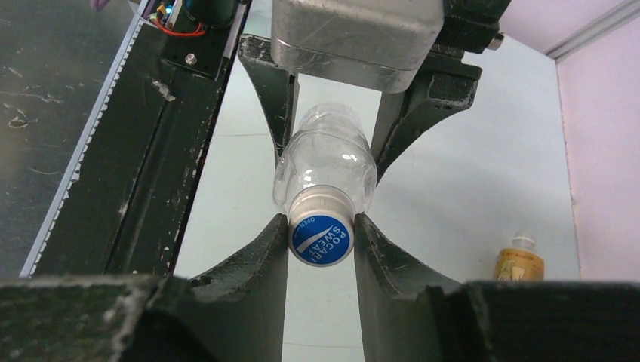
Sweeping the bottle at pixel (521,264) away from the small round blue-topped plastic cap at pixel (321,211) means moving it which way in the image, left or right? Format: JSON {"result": "right"}
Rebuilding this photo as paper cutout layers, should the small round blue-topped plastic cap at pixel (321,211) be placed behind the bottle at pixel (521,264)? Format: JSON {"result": "no"}
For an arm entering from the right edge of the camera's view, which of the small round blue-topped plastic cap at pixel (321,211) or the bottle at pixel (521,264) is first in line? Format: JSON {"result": "the bottle"}
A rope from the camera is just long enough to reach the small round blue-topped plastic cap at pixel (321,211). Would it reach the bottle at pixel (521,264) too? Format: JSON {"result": "no"}
